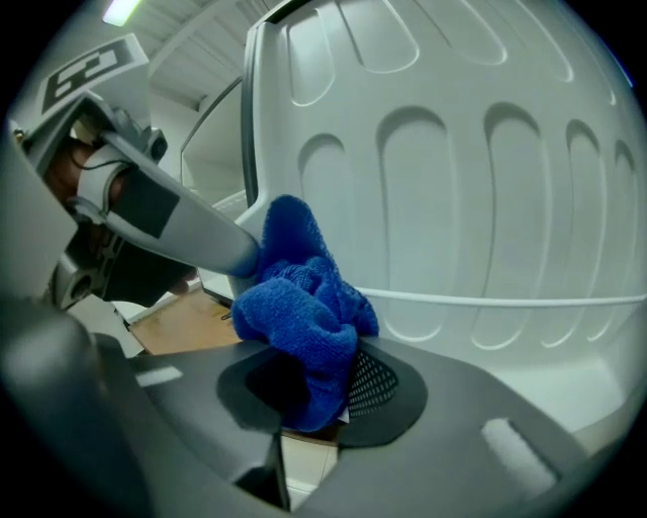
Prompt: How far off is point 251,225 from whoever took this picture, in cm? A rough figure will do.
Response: It's roughly 10 cm from the lens.

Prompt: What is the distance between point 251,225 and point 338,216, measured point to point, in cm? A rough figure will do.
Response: That's roughly 6 cm.

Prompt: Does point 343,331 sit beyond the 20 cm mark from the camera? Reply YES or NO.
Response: NO

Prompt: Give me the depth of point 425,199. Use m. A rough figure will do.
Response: Maybe 0.07 m.

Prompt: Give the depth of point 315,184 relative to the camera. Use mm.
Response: 103 mm.

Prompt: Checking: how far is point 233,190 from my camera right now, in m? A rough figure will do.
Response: Looks like 0.44 m.

